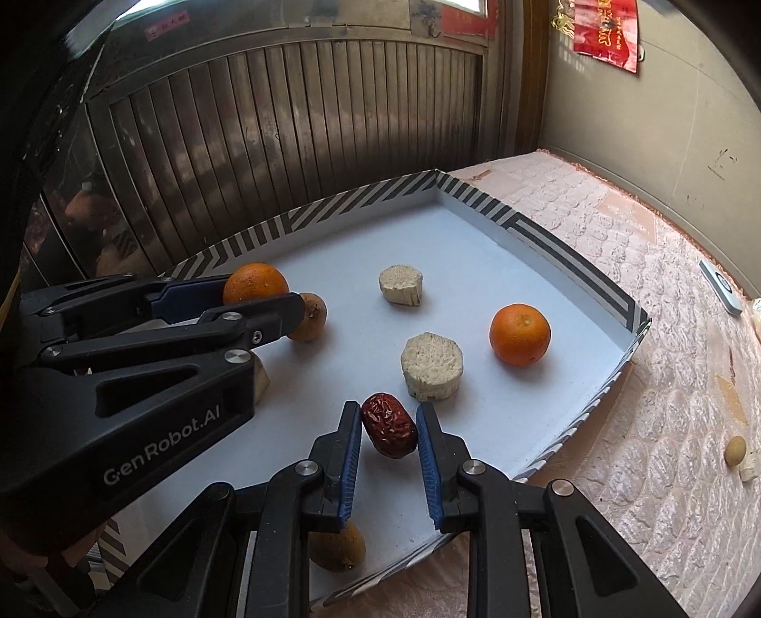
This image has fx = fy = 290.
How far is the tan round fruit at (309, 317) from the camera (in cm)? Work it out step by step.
Actual size ≈ 2.6 cm
Opposite edges: (302, 341), (317, 295)
Size in the image = sqrt((317 - 302)^2 + (341 - 295)^2) = 48 px
Distance = focal length * actual size / size in the image = 290 * 2.6 / 48 = 15.7 cm
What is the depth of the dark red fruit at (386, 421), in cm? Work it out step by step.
Actual size ≈ 2.7 cm
Opposite edges: (372, 395), (405, 455)
Size in the image = sqrt((405 - 372)^2 + (455 - 395)^2) = 68 px
Distance = focal length * actual size / size in the image = 290 * 2.7 / 68 = 11.5 cm
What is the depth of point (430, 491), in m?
0.08
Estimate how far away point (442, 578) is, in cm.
9.2
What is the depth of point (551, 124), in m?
0.50
